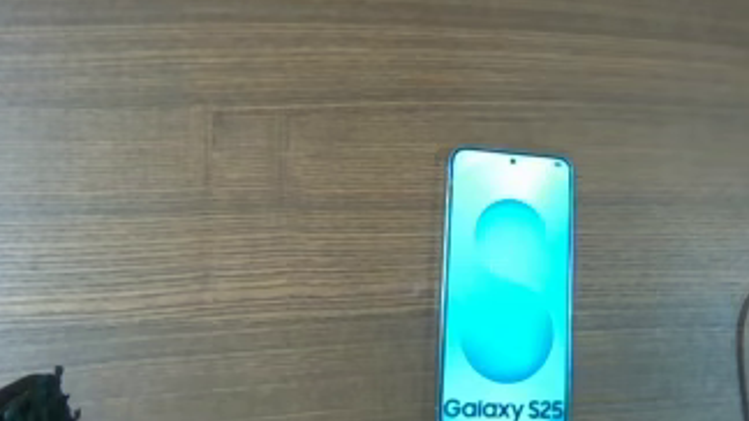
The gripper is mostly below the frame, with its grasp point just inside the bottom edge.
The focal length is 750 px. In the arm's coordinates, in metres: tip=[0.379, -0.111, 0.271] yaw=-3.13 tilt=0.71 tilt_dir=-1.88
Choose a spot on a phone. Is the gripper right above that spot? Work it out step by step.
Phone: pixel (509, 200)
Where the gripper would land: (283, 341)
Gap right in the image ≈ 0.116 m
Gap up in the image ≈ 0.074 m
Image right, in the arm's axes = (cos(yaw), sin(yaw)) = (cos(-3.13), sin(-3.13)) = (-1.000, -0.012)
Image up, in the arm's axes = (-sin(yaw), cos(yaw)) = (0.012, -1.000)
Move = gap right * image right + gap up * image up = 0.116 * (-1.000, -0.012) + 0.074 * (0.012, -1.000) = (-0.115, -0.075) m
New position = tip + move = (0.379, -0.111) + (-0.115, -0.075) = (0.264, -0.186) m
Distance to move = sqrt((-0.115)^2 + (-0.075)^2) = 0.137 m
Lined up (within 0.02 m)? 0.137 >= 0.02, so no
